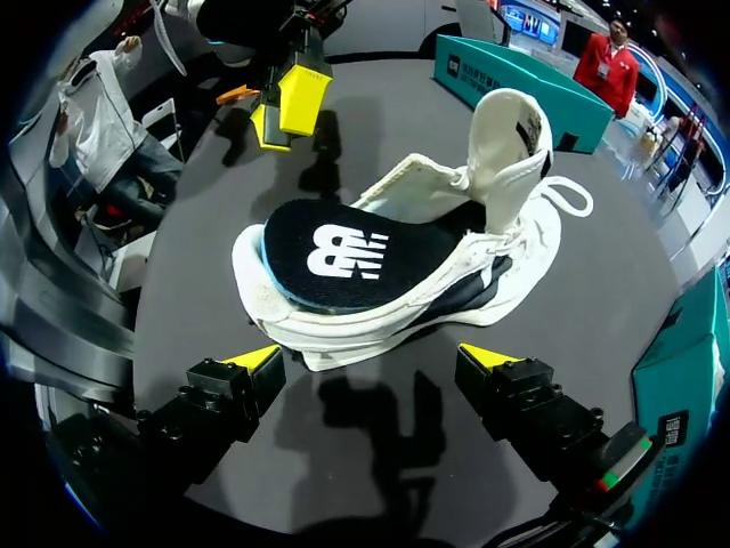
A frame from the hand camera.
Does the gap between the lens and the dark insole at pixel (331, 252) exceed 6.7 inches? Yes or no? No
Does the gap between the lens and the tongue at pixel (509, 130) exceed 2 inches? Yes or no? Yes
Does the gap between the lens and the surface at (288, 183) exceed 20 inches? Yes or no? No
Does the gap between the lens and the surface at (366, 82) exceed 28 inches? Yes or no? No
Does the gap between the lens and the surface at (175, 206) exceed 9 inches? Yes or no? Yes
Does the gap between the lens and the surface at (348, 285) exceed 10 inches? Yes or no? No
